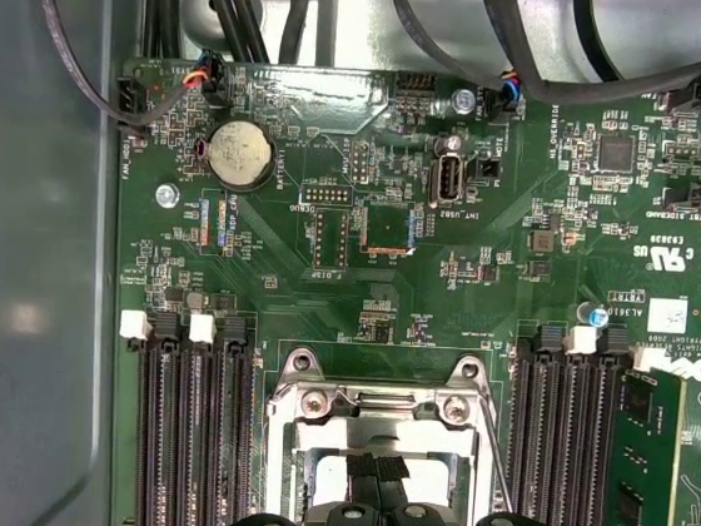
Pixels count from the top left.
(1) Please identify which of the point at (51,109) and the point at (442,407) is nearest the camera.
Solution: the point at (51,109)
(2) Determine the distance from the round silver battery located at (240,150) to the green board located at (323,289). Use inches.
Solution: 2.0 in
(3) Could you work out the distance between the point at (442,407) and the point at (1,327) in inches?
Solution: 4.9 in
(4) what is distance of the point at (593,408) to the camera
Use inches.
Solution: 6.3 in
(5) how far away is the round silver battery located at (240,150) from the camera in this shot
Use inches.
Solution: 6.1 in
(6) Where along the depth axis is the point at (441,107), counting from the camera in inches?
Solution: 6.4 in
